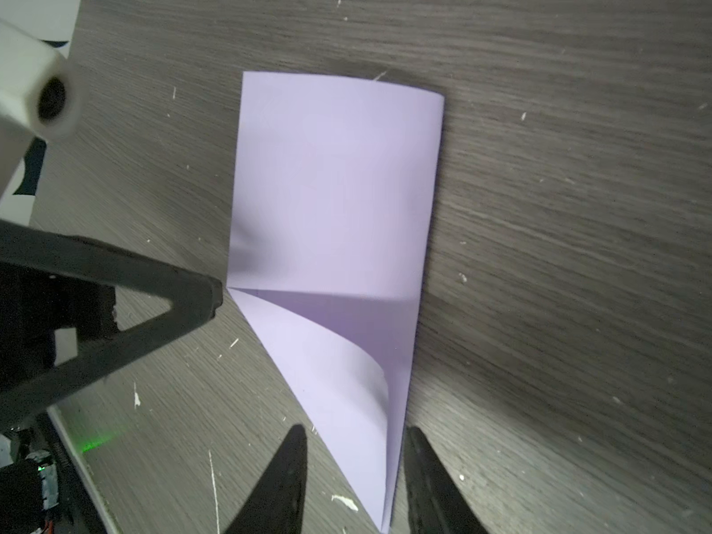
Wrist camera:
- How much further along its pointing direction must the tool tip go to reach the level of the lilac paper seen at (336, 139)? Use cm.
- Around 9.7cm forward.
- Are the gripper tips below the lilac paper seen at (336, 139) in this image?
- Yes.
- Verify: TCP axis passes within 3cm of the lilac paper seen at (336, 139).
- No
